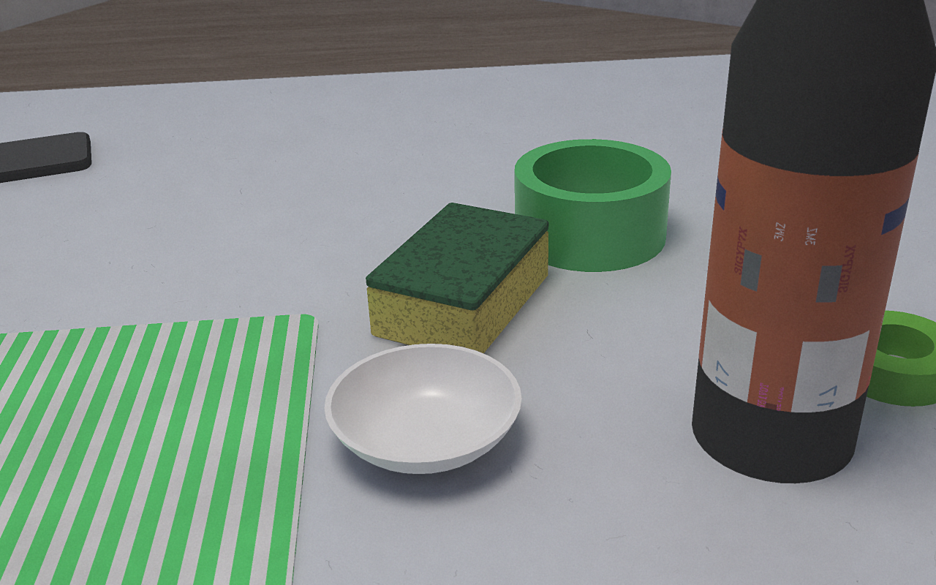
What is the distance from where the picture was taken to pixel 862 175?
371mm

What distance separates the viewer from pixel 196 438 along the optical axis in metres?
0.485

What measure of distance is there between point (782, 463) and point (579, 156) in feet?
0.958

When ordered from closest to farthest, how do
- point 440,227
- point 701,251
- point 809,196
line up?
point 809,196
point 440,227
point 701,251

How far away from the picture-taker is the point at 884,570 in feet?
1.317

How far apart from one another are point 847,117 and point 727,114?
2.04 inches

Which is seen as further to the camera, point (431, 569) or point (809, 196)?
point (431, 569)

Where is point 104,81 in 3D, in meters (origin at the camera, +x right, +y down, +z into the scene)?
(-1.206, -0.701, 3.308)

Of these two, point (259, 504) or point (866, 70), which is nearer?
point (866, 70)

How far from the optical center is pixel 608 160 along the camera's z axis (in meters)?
0.671

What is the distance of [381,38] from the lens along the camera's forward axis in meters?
3.639

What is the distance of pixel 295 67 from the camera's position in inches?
132.81

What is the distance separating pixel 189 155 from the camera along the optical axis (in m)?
0.801

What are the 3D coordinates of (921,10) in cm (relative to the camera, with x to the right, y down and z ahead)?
(16.3, -10.2, 35.9)

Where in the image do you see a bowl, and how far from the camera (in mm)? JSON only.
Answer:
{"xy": [423, 407], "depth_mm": 497}

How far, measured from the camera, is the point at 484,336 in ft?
1.761

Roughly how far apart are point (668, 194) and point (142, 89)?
556mm

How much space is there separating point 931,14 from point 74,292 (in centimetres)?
330.6
